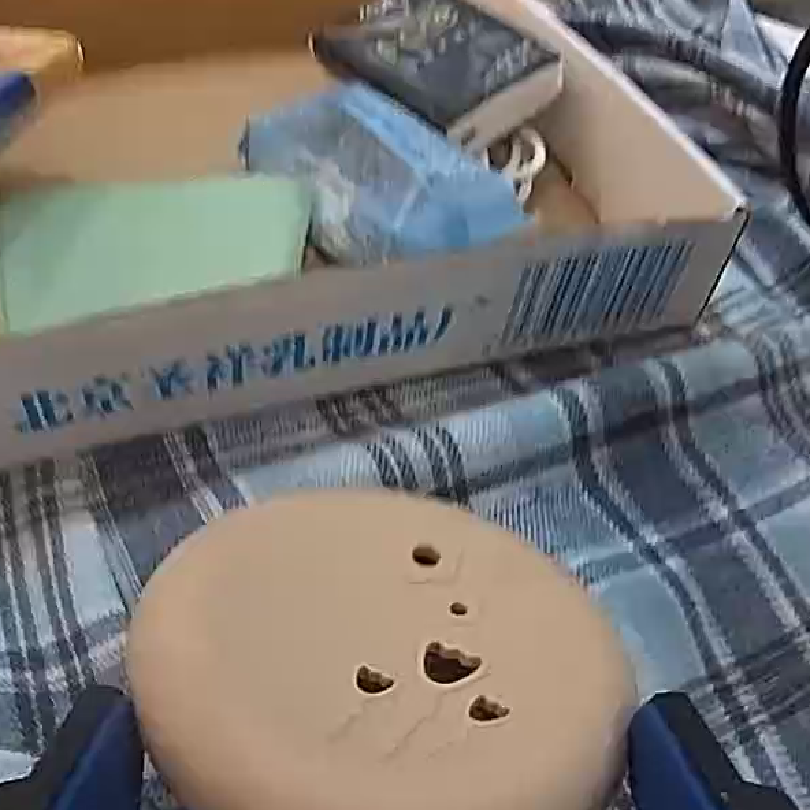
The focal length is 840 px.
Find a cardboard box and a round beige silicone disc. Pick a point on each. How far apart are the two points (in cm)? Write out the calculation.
Cardboard box: pixel (188, 45), depth ≈ 27.3 cm
Round beige silicone disc: pixel (385, 701), depth ≈ 10.8 cm
Gap in the image plane ≈ 20.1 cm
Depth gap = 27.3 - 10.8 = 16.5 cm
Total distance = √(gap in the image plane² + depth gap²) = √(20.1² + 16.5²) = 26.0 cm
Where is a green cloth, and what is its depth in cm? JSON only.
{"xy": [81, 249], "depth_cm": 19.9}
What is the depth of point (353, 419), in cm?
18.3
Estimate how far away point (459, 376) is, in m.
0.19
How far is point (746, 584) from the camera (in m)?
0.17
